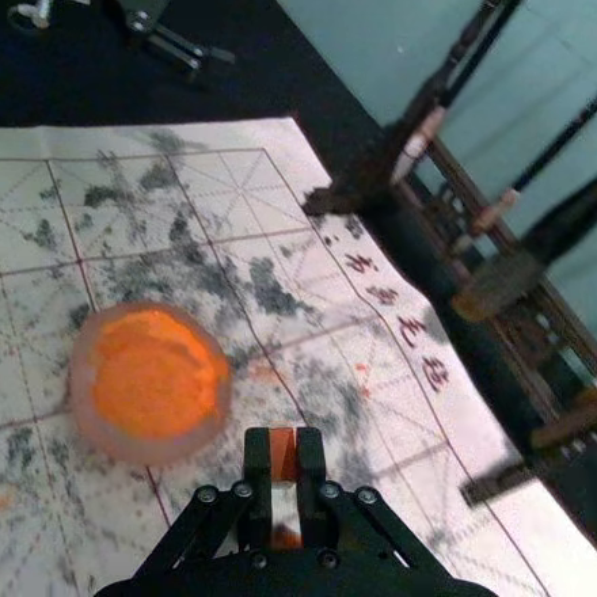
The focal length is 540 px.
need width of the orange dish
A rough figure will do. Don't use digits. Nine centimetres.
How far is the orange dish from where the picture was taken? A rough figure will do. Don't use digits. Thirty-one centimetres.
